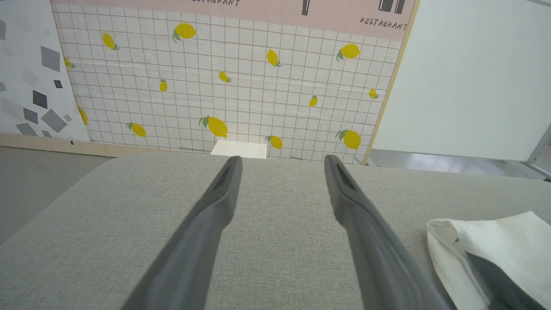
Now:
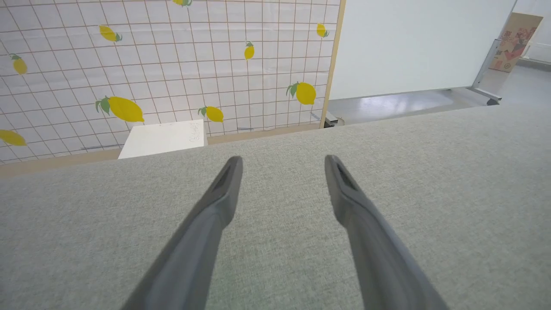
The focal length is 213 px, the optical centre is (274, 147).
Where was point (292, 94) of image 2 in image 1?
[340, 138]
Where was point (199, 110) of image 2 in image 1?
[266, 137]
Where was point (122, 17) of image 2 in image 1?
[235, 68]
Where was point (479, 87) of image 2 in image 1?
[535, 163]
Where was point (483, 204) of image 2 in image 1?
[439, 218]
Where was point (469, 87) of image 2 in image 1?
[524, 162]
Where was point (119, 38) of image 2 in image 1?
[229, 80]
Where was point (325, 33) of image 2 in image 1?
[376, 96]
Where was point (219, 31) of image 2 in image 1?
[295, 85]
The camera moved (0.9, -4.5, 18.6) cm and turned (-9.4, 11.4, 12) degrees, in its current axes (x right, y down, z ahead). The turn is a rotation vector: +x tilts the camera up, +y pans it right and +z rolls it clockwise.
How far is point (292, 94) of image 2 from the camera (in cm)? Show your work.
Same point in image 1: (340, 138)
Lens distortion: small
Without the rotation = (340, 138) rotated by (9.4, -11.4, -12) degrees = (290, 95)
Parallax in x = 290 − 292 = -2 px, too small to triangulate
Depth ≈ 77.9 cm
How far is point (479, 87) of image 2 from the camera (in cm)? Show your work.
Same point in image 1: (535, 163)
Lens distortion: too large to triangulate
Depth ≈ 135.0 cm
